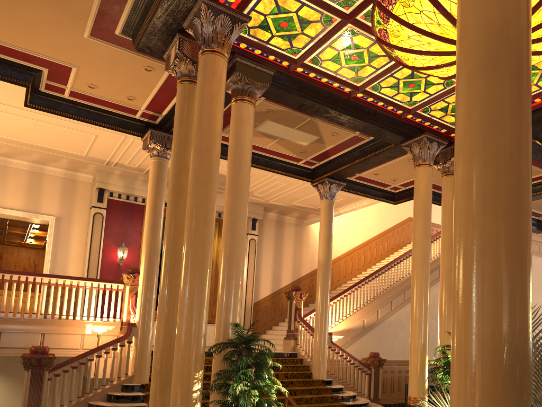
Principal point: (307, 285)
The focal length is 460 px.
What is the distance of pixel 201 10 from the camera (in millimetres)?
5516

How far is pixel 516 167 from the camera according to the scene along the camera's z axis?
2.07 metres

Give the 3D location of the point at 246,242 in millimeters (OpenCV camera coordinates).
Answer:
(-2078, -1469, 15693)

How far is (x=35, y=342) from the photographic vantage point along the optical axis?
9006 millimetres

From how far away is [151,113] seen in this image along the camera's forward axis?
29.7 feet

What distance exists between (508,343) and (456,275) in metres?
0.39

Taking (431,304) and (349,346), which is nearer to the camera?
(349,346)

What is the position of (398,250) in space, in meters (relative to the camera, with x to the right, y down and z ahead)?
(3.95, -1.51, 20.08)

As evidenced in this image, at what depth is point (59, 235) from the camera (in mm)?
12749

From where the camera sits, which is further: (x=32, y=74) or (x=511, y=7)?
(x=32, y=74)

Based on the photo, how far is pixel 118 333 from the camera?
9832mm

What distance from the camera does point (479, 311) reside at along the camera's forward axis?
203 cm

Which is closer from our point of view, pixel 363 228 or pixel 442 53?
pixel 442 53

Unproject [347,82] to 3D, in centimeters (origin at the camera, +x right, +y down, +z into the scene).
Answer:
(62, -338, 767)

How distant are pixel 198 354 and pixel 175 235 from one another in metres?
1.74

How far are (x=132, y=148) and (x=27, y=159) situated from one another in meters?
3.36

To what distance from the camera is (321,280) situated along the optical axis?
11.4 m

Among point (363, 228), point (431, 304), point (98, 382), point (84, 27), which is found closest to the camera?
point (84, 27)

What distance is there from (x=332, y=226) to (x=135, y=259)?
240 inches

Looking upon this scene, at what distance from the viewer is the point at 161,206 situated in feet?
30.2

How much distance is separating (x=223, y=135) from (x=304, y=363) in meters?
5.81

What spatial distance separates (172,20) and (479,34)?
503 centimetres

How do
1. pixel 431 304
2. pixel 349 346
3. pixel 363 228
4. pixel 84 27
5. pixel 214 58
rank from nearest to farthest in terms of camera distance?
1. pixel 214 58
2. pixel 84 27
3. pixel 349 346
4. pixel 431 304
5. pixel 363 228
